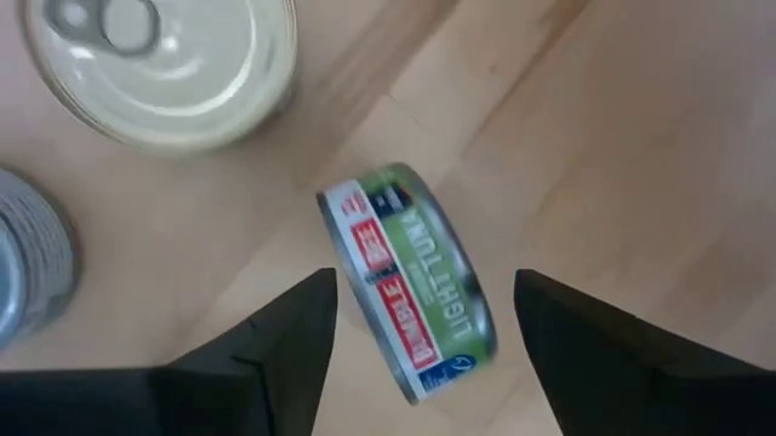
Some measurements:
The Euclidean distance from the gripper fingertips to the green-label tin at [412, 285] is 5 millimetres.
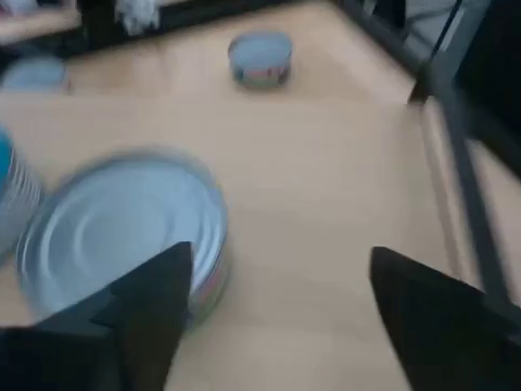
The Euclidean distance from the gripper fingertips to the silver-topped tin at [121, 244] is 68 millimetres.
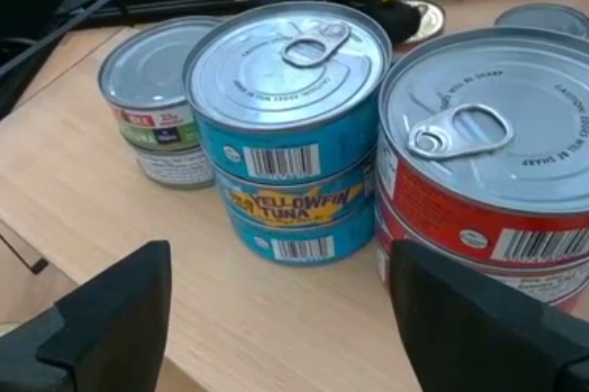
The Euclidean distance from the gripper fingertips to the red-labelled tin at [528, 160] is 98 millimetres.
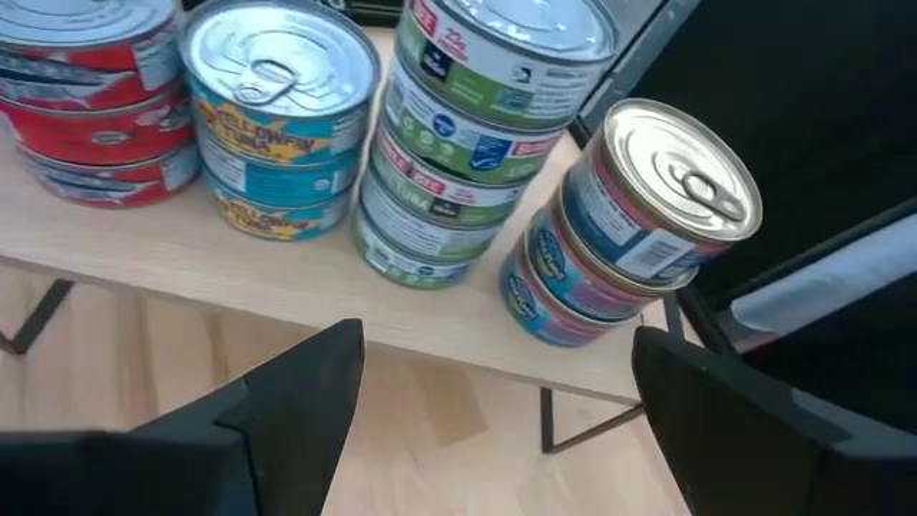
The Euclidean distance from the gripper fingertips to the board at [217, 265] is 194 millimetres.
